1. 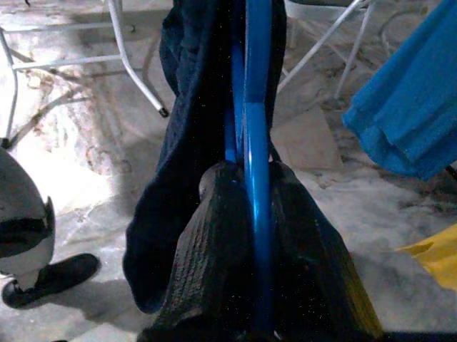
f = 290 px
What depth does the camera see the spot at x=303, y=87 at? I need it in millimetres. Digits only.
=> 1230
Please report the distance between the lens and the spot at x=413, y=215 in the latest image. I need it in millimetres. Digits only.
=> 928
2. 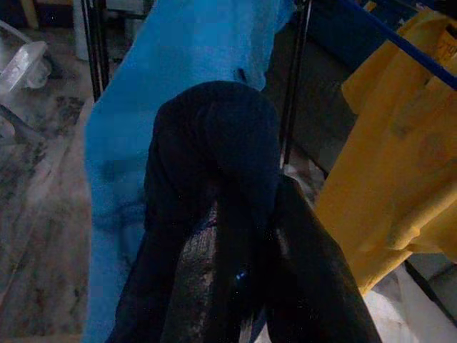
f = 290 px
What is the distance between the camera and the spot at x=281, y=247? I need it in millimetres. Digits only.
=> 62
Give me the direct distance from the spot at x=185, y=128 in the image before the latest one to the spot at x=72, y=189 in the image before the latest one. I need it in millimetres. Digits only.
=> 820
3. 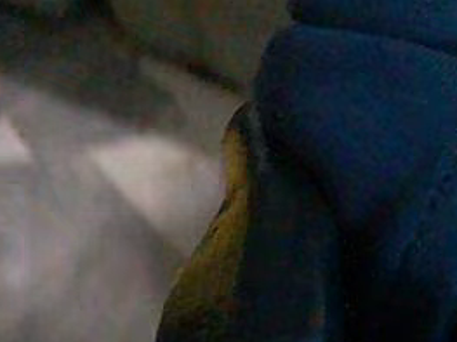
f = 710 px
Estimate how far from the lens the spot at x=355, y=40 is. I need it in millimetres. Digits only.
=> 72
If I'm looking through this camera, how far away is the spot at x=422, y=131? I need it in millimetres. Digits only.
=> 66
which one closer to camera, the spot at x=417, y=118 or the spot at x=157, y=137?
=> spot at x=417, y=118
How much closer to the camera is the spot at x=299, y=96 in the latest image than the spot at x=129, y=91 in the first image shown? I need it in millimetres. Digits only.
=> 979
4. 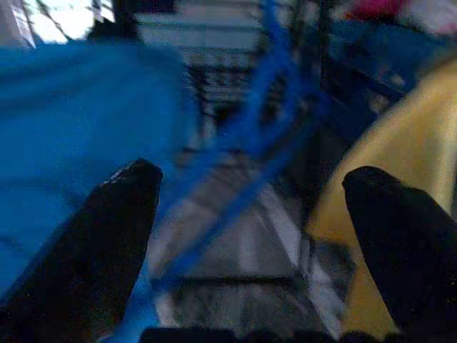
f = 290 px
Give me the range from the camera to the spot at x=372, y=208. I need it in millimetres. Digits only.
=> 84
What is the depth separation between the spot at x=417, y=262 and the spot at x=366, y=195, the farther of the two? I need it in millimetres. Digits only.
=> 21
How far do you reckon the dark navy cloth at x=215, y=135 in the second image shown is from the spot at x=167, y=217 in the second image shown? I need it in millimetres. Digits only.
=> 37
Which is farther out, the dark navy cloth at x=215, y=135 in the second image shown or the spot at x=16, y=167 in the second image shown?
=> spot at x=16, y=167 in the second image shown
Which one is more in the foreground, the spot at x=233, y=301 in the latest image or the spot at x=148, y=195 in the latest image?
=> spot at x=148, y=195 in the latest image
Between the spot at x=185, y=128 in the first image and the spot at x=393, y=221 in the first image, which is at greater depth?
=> spot at x=393, y=221 in the first image
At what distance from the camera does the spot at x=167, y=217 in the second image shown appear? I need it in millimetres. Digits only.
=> 96
